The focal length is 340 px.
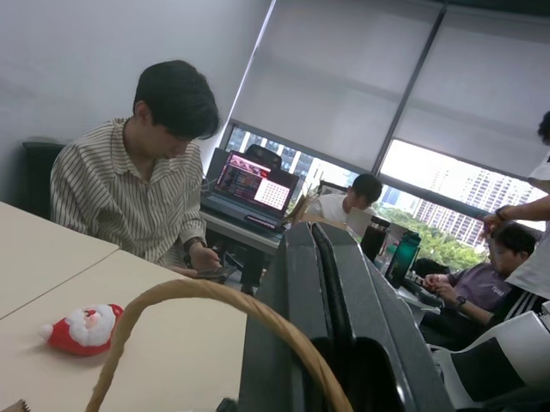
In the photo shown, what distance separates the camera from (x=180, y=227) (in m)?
1.14

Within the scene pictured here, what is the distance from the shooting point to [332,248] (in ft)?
0.25

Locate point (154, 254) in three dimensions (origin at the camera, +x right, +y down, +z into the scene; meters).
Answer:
(-0.394, 0.142, 1.089)

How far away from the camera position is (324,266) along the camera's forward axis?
7.3 cm

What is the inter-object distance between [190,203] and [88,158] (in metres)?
0.36

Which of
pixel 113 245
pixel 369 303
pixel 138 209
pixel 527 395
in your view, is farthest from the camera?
pixel 138 209

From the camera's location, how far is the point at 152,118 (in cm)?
81.7

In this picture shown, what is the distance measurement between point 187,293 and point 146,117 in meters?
0.85

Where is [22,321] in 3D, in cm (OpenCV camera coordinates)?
(-30.0, 13.1, 39.5)

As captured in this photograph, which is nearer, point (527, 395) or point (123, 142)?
point (527, 395)

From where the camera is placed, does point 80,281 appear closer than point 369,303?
No

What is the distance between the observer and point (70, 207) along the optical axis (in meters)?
0.95

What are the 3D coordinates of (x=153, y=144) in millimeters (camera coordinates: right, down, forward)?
(-314, -168, 860)

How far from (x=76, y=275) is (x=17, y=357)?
210mm

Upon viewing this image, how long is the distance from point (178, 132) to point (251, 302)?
82.7cm

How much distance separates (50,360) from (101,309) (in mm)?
68

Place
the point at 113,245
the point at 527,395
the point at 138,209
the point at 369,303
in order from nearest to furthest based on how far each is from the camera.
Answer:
the point at 369,303
the point at 527,395
the point at 113,245
the point at 138,209

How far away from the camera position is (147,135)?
84.8 cm

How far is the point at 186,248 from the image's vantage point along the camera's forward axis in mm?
1166

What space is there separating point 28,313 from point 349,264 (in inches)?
18.94

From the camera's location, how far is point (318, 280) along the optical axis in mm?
67

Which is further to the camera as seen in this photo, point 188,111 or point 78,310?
point 188,111

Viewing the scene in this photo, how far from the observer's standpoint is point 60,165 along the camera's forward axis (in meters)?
0.93
